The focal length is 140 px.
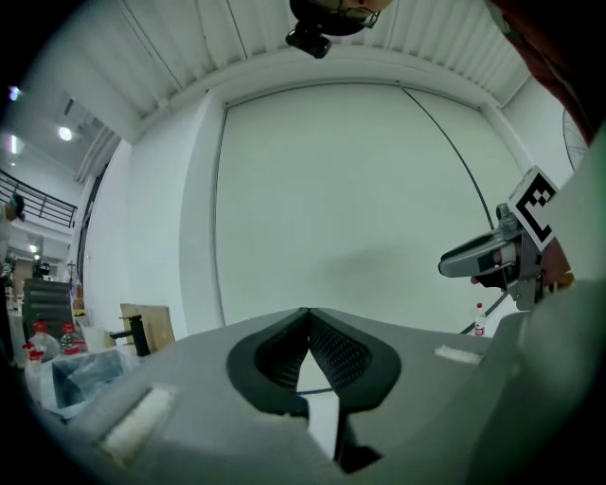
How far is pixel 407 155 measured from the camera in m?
0.699

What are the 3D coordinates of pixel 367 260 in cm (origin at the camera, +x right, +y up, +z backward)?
(26.8, -8.4, -59.0)

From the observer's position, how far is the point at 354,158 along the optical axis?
27.89 inches

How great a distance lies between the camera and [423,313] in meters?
0.523

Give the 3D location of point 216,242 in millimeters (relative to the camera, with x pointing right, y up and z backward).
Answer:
(-457, -12, -659)

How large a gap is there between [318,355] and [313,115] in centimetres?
121.8

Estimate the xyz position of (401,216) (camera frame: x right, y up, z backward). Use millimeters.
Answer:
(471, 119, -621)

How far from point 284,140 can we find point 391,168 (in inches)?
25.74

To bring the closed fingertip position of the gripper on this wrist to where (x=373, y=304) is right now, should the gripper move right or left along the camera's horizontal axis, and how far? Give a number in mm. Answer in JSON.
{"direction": "right", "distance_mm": 281}

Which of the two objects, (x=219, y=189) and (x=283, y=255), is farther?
(x=219, y=189)

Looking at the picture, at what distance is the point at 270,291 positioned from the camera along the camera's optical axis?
23.25 inches

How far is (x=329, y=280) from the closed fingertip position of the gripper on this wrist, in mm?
496

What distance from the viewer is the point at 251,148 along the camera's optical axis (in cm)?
78.2

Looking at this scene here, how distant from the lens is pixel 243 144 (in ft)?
2.616

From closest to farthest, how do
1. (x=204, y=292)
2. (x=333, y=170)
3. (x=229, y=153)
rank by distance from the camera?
1. (x=204, y=292)
2. (x=333, y=170)
3. (x=229, y=153)

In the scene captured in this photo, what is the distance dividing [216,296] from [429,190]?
1258 mm

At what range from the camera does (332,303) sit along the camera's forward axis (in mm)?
563

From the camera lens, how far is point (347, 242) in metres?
0.612

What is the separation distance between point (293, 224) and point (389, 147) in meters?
0.770

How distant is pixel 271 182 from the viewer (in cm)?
70.8

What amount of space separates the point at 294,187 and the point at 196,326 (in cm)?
76.2

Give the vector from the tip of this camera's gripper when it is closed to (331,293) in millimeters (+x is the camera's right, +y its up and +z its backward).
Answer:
(100, -167, -462)

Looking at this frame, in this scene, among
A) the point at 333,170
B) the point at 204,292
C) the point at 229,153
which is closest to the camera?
the point at 204,292

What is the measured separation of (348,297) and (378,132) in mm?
1020

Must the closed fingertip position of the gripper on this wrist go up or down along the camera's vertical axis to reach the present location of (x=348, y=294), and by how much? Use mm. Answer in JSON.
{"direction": "down", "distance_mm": 172}

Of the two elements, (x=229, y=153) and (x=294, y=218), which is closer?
(x=294, y=218)

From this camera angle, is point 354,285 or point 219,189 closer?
point 354,285
